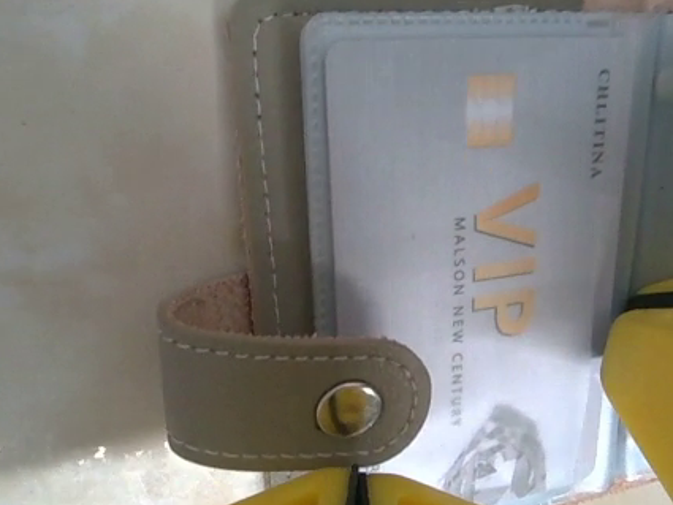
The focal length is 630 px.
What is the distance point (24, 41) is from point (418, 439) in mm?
87

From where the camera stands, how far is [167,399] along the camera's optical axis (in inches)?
3.71

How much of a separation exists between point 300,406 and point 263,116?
44 millimetres

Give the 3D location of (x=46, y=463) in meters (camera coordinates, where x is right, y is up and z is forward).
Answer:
(-0.047, -0.034, 0.100)

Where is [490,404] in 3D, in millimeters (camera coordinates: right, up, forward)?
(28, -28, 112)

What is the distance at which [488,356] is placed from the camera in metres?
0.11

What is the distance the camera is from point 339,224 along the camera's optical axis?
0.10 m

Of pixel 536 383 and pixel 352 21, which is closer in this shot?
pixel 352 21

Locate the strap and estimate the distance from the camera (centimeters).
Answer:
(287,399), 8.8 centimeters

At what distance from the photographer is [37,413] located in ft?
0.32

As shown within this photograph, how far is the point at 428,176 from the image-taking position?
0.321 feet

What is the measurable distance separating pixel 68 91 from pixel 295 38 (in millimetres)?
33

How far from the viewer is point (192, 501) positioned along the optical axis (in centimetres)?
10.9

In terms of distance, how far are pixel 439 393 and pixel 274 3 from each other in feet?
0.23

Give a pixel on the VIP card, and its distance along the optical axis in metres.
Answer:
(477, 269), 0.104 metres

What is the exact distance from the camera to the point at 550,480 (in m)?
0.12

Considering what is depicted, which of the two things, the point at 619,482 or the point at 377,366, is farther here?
the point at 619,482

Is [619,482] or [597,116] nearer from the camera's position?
[597,116]

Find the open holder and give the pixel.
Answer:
[274,159]

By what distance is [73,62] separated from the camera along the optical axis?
88 millimetres
